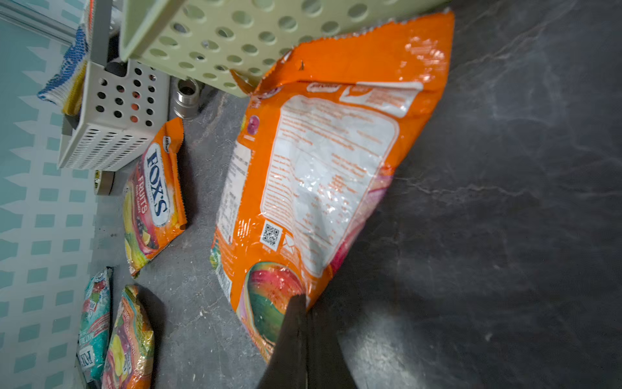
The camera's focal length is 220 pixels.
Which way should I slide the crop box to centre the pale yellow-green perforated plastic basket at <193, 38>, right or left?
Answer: left
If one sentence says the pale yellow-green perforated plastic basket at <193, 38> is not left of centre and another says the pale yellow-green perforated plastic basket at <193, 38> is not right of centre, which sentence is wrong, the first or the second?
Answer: the first
